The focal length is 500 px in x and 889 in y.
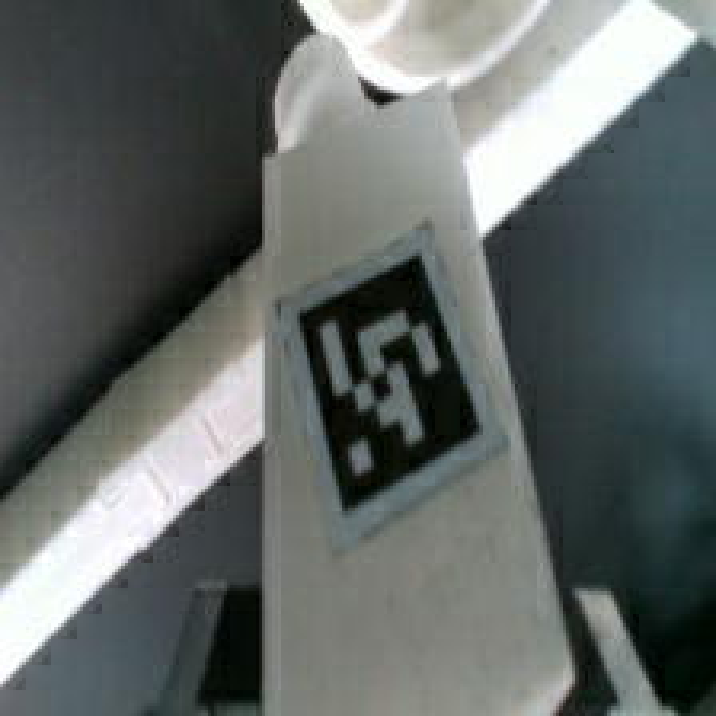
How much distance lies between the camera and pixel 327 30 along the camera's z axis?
0.13 metres

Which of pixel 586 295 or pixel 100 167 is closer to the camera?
pixel 100 167

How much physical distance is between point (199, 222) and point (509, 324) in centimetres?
13.4

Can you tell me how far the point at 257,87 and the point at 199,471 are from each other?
0.07 meters

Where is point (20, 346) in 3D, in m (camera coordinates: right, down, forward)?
(-0.116, -0.001, 0.172)

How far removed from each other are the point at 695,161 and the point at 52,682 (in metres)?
0.32

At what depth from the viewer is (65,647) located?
226 millimetres

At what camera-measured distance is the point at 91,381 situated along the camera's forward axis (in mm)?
184

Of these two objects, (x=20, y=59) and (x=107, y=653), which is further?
(x=107, y=653)

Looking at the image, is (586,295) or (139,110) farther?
(586,295)

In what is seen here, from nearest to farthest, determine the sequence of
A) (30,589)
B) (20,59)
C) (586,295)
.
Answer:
(20,59), (30,589), (586,295)

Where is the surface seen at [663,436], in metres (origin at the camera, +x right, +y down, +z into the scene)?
(0.170, 0.027, 0.287)

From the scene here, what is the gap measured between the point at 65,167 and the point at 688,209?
0.25 meters

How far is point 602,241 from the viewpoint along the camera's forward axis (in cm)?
22.3

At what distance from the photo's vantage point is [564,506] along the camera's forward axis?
287mm

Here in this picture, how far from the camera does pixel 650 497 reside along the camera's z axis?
1.002ft

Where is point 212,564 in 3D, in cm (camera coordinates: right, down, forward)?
(-6.9, 5.4, 23.1)

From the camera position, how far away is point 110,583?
219 millimetres

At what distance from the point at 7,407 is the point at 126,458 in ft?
0.17

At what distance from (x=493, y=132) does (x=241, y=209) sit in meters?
0.09

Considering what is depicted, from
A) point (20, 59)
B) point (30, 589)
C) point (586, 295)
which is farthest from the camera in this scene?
point (586, 295)

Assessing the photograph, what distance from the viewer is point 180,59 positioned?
0.15m

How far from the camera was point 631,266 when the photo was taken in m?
0.23
